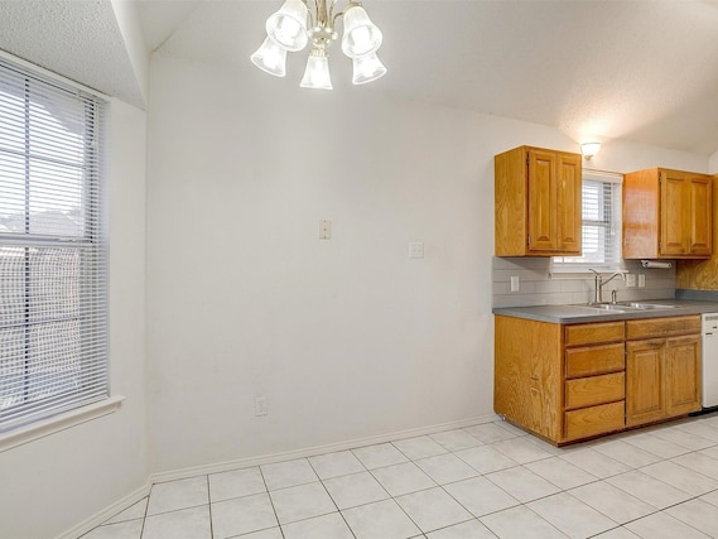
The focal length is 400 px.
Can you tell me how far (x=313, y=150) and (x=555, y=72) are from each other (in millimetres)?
1760

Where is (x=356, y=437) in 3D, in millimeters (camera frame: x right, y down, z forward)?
(-20, 1122, 2650)

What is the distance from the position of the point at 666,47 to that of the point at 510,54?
3.69ft

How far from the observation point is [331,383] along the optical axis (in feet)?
8.44

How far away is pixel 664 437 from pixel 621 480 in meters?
0.91

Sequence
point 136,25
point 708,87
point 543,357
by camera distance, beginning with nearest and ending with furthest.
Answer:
point 136,25 → point 543,357 → point 708,87

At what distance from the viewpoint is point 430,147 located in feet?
9.37

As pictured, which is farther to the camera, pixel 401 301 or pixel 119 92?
pixel 401 301

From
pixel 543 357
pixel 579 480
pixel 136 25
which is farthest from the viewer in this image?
pixel 543 357

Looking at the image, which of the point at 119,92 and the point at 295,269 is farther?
the point at 295,269

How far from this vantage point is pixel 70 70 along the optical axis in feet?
5.41

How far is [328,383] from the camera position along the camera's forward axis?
257 centimetres

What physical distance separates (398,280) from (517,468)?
134 centimetres

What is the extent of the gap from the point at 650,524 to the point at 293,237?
230 centimetres

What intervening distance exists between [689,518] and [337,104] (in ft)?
9.45

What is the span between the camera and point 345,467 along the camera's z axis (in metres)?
2.37

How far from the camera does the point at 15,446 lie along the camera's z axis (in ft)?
4.94

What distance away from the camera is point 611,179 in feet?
12.1

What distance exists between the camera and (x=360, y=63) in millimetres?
1498

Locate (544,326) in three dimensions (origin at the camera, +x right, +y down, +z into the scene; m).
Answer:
(1.23, 0.38, 2.69)

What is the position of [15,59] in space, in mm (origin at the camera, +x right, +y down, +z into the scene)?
(-1364, -832, 1518)

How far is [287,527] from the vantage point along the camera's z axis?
5.95 feet
